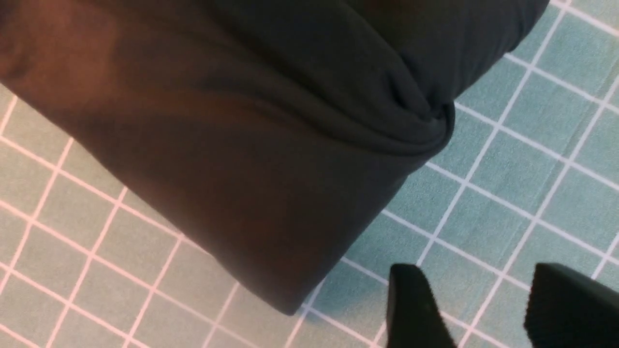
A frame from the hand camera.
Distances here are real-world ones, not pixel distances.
As the crow flies, the point at (48, 195) to the point at (461, 319) is 29 centimeters.
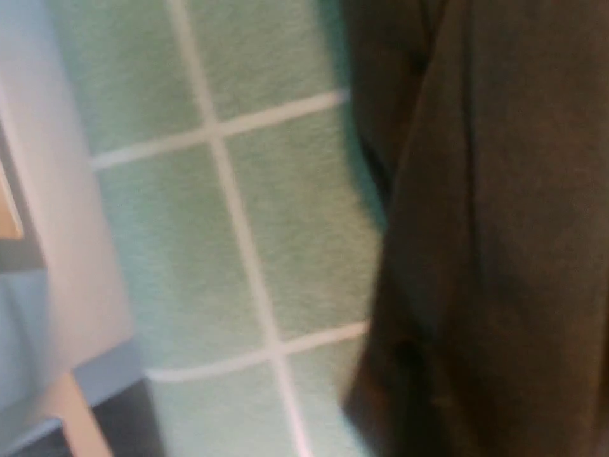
As the crow flies, the point at (183, 208) to the point at (306, 25) is 4 centimeters.
